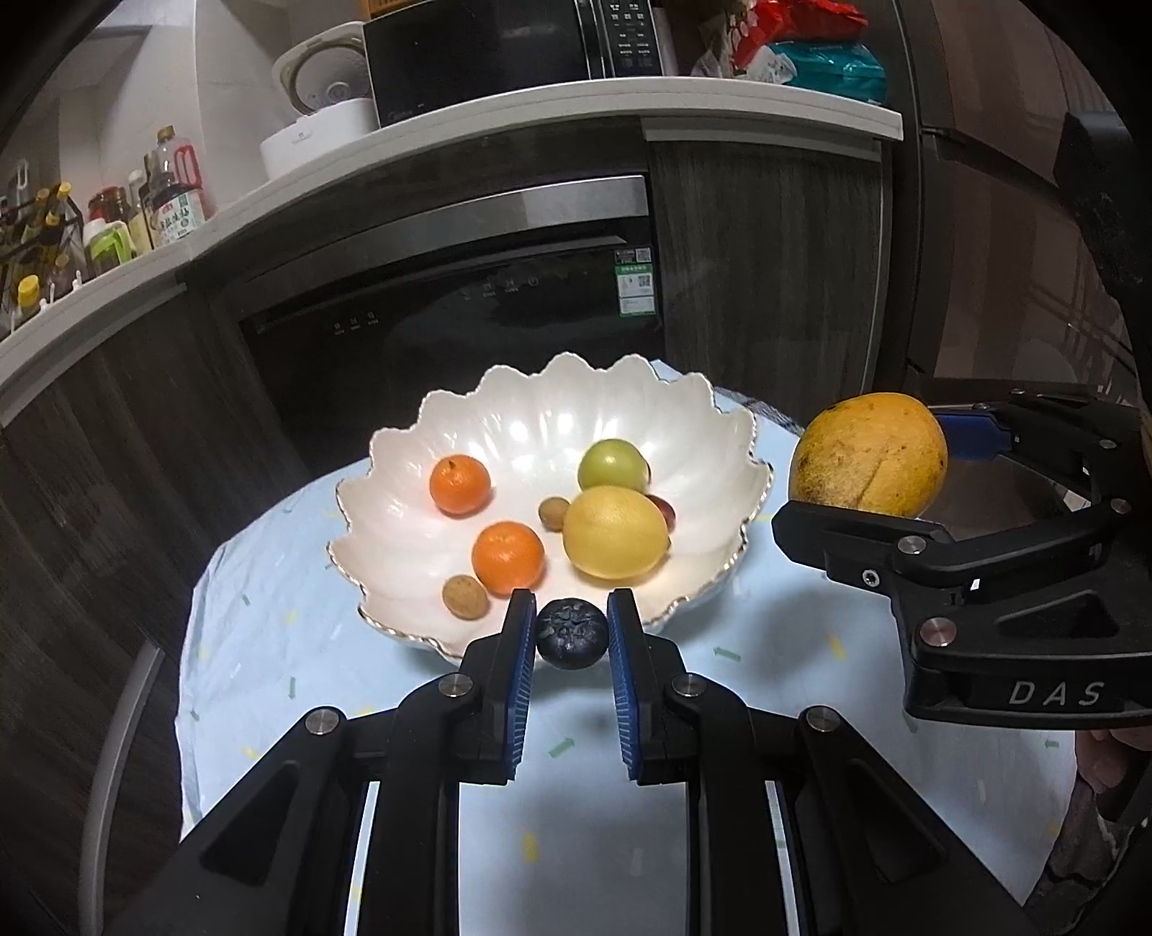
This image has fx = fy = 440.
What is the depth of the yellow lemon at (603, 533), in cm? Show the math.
Actual size ~ 6.0 cm
Edges: (563, 533), (667, 533)
Size in pixels = 667 - 563 = 104 px
Distance from the camera = focal length * actual size / size in pixels = 440 * 6.0 / 104 = 25.4 cm
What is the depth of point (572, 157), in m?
0.39
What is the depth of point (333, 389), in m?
0.57
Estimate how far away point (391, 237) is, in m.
0.44
